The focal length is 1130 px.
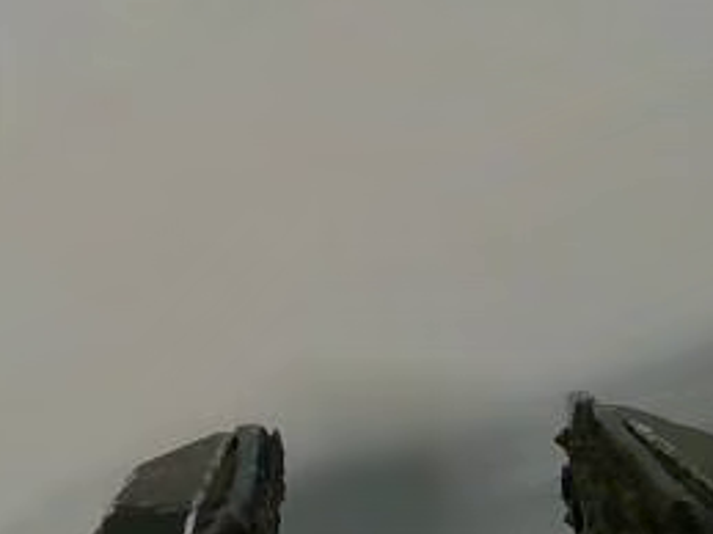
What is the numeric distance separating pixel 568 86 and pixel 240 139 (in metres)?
0.078

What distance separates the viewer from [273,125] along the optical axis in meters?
0.272

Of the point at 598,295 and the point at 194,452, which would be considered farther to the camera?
the point at 598,295

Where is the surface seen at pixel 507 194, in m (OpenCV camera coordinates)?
(0.034, -0.016, 0.258)

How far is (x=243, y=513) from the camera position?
0.275 ft

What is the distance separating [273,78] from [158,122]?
3.1cm

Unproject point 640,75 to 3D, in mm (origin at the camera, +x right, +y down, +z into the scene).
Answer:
(64, -43, 258)

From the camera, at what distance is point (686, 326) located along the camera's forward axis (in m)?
0.247

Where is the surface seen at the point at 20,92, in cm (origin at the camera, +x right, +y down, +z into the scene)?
(-8.6, -4.4, 28.7)

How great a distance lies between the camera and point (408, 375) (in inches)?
9.95

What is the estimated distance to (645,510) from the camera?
0.276 feet

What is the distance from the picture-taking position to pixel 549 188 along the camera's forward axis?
256mm

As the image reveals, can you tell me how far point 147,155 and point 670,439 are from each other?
0.206 metres

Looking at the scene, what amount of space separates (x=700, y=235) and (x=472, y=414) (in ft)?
0.209

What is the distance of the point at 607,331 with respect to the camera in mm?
249

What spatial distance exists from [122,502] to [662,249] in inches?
7.40

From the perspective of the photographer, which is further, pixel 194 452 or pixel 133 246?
pixel 133 246

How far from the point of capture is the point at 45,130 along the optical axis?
28.3cm

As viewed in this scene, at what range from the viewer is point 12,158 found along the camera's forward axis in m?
0.282

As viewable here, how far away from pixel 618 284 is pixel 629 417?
15.6 cm
